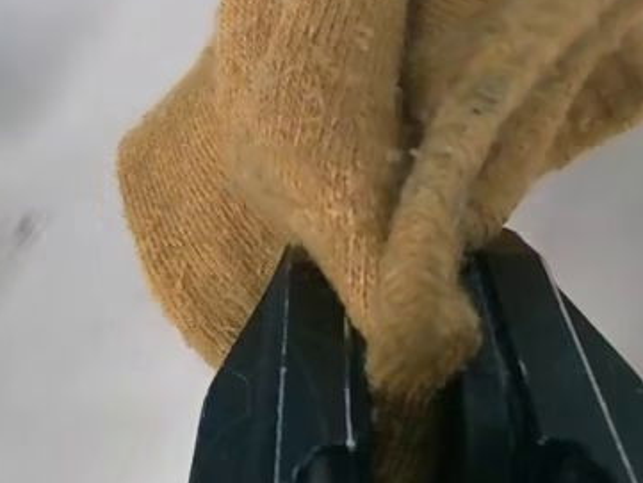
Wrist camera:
Need depth of point (x=478, y=57) from the camera. No need to be exact. Write numbers in words.
seven centimetres
Need depth of point (x=260, y=275) from the camera. No need to be exact. Write numbers in words.
ten centimetres
Need depth of point (x=378, y=196) from the camera. No need to be exact. Write numbers in words.
seven centimetres
Need depth of point (x=360, y=0) from the camera. No need to be exact. Write numbers in words.
eight centimetres
Need depth of point (x=458, y=43) from the camera. No need to be exact. Write numbers in words.
eight centimetres
Need depth of point (x=608, y=409) from the camera. No need to be exact. Write numbers in words.
six centimetres
Estimate how far from the lens point (x=380, y=294) is. No need to be exact. Write numbers in words.
six centimetres
How far is it from point (x=360, y=0) over to point (x=378, y=196)? No need to be exact. Write numbers in words.
two centimetres
